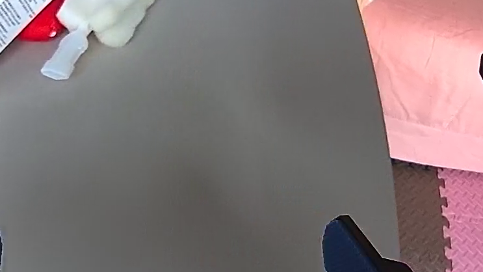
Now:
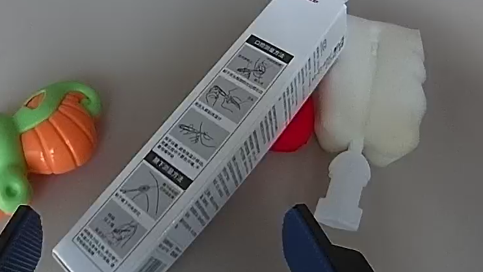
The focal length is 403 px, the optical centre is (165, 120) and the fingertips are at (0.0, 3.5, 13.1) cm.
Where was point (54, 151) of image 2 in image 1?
out of view
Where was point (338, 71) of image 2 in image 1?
out of view
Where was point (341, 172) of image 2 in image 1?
[65, 43]
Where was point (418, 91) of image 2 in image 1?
out of view
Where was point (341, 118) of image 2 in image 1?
[72, 10]
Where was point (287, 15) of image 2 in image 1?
out of view
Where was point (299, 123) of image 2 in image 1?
[45, 16]
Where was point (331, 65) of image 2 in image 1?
out of view
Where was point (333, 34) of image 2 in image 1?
out of view
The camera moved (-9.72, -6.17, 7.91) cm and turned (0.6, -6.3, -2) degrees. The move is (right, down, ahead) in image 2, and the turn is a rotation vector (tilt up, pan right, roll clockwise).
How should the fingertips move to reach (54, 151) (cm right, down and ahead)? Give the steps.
Same point in image 1: out of view, so can't triangulate
Depth by eye ≈ 16.0 cm
Right of the camera = (x - centre x) × depth / focal length = (54 - 165) × 16.0 / 403 = -4.4 cm
Down from the camera = (y - centre y) × depth / focal length = (151 - 120) × 16.0 / 403 = 1.2 cm
From the fingertips = (right, down, depth) - fingertips = (-4.4, 1.2, 16.0) - (0.0, 3.5, 13.1) = (-4.4, -2.3, 2.9) cm
Between the fingers? no
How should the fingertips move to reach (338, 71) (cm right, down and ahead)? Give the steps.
Same point in image 1: out of view, so can't triangulate
Depth by eye ≈ 15.7 cm
Right of the camera ≈ 7.2 cm
Down from the camera ≈ -2.0 cm
From the fingertips = (right, down, depth) - fingertips = (7.2, -2.0, 15.7) - (0.0, 3.5, 13.1) = (7.2, -5.5, 2.6) cm
Between the fingers? no
